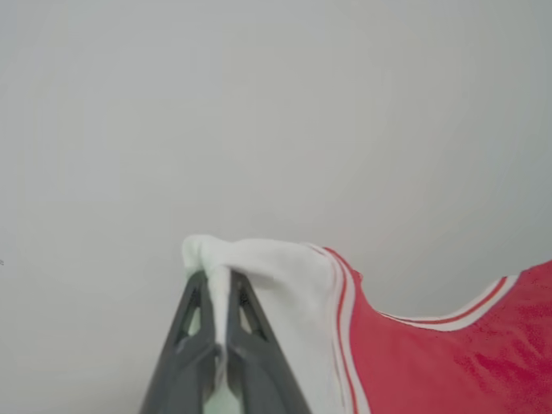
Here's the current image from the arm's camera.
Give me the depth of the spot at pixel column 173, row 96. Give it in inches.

roughly 13.6 inches

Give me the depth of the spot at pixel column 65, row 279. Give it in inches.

roughly 12.9 inches

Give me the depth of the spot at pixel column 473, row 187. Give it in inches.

roughly 19.7 inches

